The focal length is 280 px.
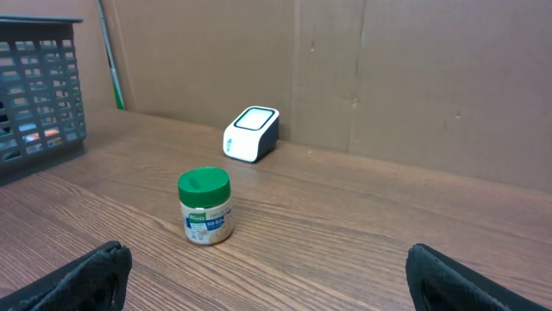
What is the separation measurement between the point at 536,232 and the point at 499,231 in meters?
0.05

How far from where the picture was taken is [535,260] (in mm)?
347

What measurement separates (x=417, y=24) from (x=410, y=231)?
365 mm

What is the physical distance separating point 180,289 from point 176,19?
72.0 cm

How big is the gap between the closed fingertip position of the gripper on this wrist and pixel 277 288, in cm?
24.3

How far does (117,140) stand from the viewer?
72.0cm

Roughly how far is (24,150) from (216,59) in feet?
1.51

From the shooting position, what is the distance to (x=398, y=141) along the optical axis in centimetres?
58.7

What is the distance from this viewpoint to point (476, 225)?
406 millimetres

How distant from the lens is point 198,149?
66.2 cm

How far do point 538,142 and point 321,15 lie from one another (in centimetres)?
45.7

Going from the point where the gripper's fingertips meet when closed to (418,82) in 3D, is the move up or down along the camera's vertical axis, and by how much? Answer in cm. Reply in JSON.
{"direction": "up", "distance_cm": 17.2}

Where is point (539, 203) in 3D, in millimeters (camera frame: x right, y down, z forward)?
(441, 81, 460)

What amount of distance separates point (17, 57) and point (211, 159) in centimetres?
37.3

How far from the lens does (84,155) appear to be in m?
0.63

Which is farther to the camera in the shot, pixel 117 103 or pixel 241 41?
pixel 117 103

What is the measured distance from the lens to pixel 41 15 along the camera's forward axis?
834 millimetres

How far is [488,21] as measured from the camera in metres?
0.45

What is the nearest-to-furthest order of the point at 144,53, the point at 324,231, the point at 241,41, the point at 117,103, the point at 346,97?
the point at 324,231, the point at 346,97, the point at 241,41, the point at 144,53, the point at 117,103

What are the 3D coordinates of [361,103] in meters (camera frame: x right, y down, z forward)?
(0.188, -0.109, 0.596)

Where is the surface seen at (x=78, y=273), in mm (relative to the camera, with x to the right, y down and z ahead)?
(-50, 30, 71)

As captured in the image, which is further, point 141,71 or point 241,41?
point 141,71

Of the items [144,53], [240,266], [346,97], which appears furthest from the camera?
[144,53]

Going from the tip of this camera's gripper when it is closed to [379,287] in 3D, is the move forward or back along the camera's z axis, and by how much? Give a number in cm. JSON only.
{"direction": "forward", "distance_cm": 21.5}

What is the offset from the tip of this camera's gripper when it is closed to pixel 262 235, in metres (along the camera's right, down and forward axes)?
(-0.015, 0.077, 0.294)

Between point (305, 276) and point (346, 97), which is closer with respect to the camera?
point (305, 276)

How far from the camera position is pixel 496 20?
44.9 cm
